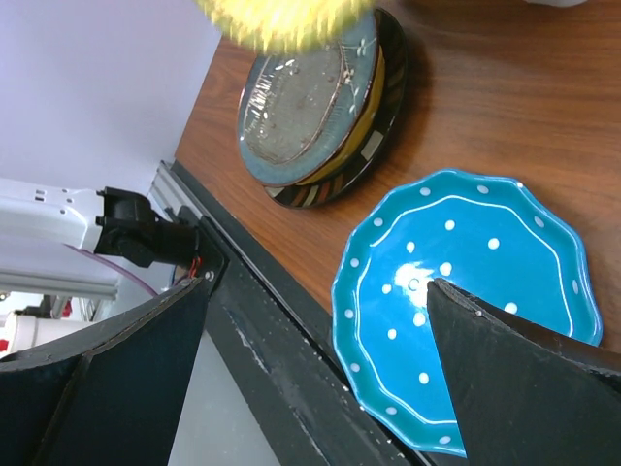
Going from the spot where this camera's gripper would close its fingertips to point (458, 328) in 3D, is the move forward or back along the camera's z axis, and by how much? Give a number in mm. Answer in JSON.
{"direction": "back", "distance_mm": 34}

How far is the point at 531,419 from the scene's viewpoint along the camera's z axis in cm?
7.6

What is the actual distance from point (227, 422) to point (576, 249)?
40.3 centimetres

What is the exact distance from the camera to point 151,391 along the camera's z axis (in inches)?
3.97

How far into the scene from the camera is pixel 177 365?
11.9 centimetres

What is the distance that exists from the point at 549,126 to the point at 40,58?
73.5 cm

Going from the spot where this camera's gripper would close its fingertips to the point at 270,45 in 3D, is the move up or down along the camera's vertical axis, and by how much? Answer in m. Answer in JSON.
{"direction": "up", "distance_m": 0.118}

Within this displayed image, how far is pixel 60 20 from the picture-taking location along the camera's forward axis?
0.60 m

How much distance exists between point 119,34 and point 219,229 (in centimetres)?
39.9

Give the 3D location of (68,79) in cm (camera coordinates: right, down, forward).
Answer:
(-42.5, -27.2, 64.1)

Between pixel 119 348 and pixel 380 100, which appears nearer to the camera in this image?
pixel 119 348

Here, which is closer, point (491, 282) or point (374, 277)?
point (491, 282)

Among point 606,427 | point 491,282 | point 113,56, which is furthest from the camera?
point 113,56

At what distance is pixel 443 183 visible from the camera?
28.9cm

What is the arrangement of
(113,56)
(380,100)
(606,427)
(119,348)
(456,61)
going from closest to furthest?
(606,427) → (119,348) → (456,61) → (380,100) → (113,56)

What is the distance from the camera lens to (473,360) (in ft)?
0.34

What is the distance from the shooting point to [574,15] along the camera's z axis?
262 millimetres

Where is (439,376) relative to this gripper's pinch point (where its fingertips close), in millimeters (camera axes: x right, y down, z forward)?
(88, 80, 122)

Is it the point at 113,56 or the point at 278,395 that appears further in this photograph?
the point at 113,56

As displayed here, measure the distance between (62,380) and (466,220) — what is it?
0.27 metres

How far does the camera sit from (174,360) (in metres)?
0.12

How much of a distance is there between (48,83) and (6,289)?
1.297 feet

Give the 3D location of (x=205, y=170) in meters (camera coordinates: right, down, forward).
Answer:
(-0.192, -0.116, 0.646)

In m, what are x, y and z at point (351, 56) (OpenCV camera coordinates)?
(0.031, -0.171, 0.357)

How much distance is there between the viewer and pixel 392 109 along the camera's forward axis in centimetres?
33.4

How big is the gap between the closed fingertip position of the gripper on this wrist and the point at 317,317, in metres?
0.24

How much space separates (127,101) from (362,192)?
21.95 inches
